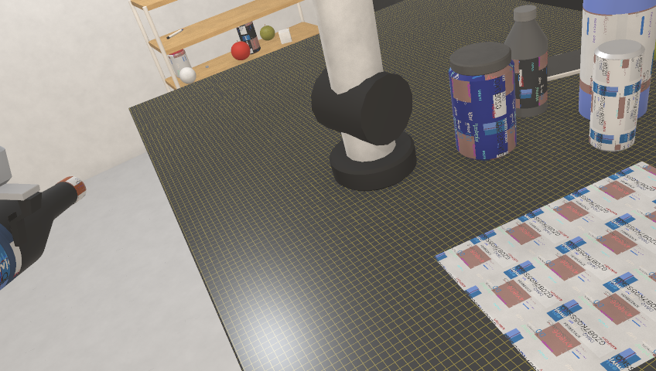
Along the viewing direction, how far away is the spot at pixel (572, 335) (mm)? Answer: ~466mm.
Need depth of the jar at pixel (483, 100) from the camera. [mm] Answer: ~662mm.
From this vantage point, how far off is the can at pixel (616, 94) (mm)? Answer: ~623mm.
